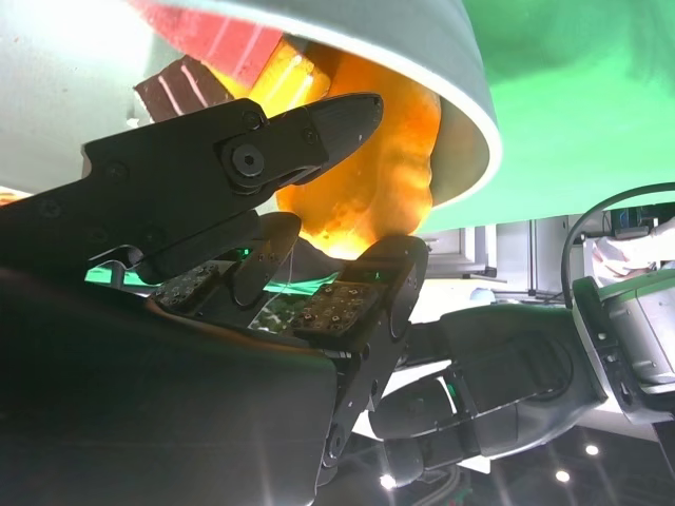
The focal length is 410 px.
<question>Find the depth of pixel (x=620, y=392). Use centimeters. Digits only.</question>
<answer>16.4</answer>
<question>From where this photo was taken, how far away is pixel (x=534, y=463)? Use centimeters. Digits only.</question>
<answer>413.9</answer>
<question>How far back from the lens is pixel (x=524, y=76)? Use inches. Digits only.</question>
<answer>9.6</answer>
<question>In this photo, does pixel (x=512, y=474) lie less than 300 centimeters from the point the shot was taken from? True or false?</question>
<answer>false</answer>
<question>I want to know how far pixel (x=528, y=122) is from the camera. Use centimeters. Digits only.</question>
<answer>30.4</answer>
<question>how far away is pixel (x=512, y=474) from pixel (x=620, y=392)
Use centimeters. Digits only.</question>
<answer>472.7</answer>
